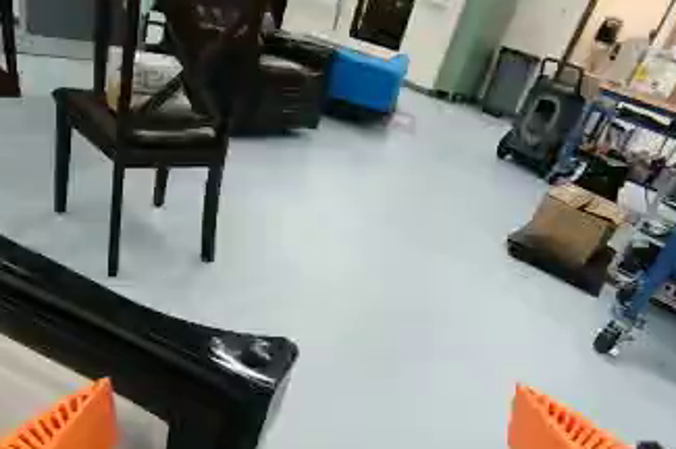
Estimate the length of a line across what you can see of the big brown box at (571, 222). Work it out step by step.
Real span ≈ 37.6 cm
Edge pixels: (541, 203), (604, 243)
Apparent span = √((604 − 541)² + (243 − 203)²) = 75 px
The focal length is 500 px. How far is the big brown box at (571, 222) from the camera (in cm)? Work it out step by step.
Depth = focal length × real span / apparent span = 500 × 37.6 / 75 = 250.7 cm
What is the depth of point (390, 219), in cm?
258.9
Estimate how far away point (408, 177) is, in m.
3.277
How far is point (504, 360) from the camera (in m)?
1.759
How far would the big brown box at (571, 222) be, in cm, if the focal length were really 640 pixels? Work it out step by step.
Depth = focal length × real span / apparent span = 640 × 37.6 / 75 = 320.9 cm
